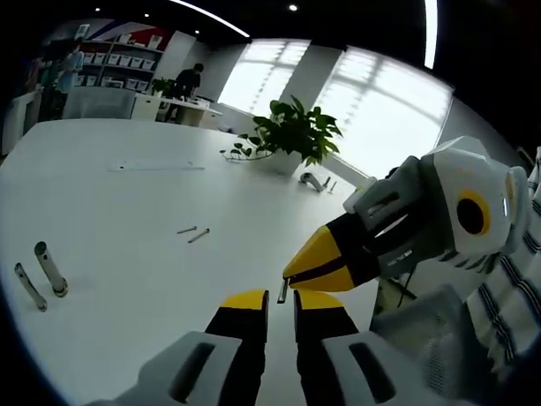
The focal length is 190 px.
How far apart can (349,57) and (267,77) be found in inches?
59.04

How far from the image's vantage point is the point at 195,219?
0.320 metres

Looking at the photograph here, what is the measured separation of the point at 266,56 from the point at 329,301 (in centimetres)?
403.7

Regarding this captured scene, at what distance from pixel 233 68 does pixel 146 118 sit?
2379 mm

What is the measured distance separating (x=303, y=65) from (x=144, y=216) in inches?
123.35

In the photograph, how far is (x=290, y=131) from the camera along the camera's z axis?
0.746m

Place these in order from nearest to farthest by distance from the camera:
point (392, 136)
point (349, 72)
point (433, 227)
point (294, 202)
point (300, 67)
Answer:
1. point (433, 227)
2. point (294, 202)
3. point (392, 136)
4. point (349, 72)
5. point (300, 67)

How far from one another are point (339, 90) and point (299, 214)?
97.32 inches

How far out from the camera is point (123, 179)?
30.7 cm

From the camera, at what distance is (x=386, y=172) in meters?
1.983

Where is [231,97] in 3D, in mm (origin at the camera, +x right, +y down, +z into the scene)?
(-818, -2181, 3371)

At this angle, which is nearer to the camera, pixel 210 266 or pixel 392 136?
pixel 210 266

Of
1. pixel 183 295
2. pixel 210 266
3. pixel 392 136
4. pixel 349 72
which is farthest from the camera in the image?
pixel 349 72

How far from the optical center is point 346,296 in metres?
0.300

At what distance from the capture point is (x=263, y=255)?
317mm

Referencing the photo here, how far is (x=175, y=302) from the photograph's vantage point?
0.562 feet

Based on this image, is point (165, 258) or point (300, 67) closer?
point (165, 258)

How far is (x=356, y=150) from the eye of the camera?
2168mm

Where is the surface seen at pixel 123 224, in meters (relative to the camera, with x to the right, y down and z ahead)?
(-0.227, 0.031, 0.222)

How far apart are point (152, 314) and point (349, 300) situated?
31.8 centimetres

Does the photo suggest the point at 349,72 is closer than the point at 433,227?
No

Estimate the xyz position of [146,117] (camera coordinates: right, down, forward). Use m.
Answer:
(-1.760, -1.215, 2.021)

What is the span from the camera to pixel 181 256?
0.771 ft
